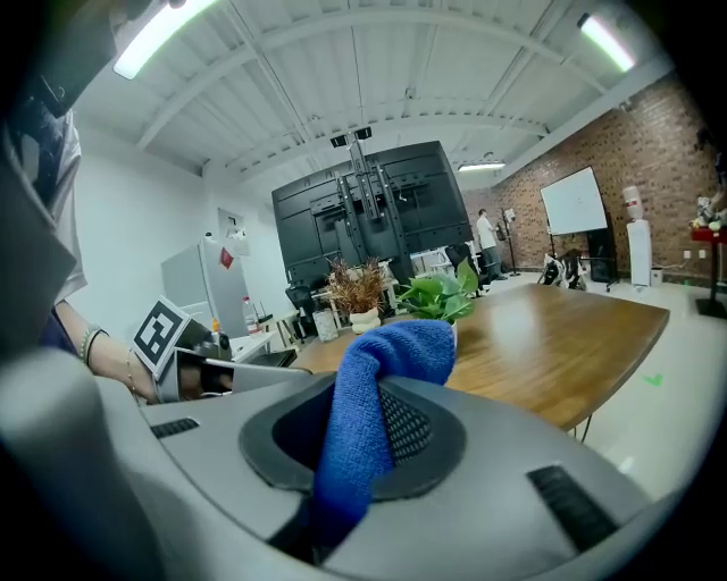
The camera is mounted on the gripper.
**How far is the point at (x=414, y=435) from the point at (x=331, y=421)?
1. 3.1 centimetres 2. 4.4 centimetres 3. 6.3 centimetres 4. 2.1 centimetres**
2

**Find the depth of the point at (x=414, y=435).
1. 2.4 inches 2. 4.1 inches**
1

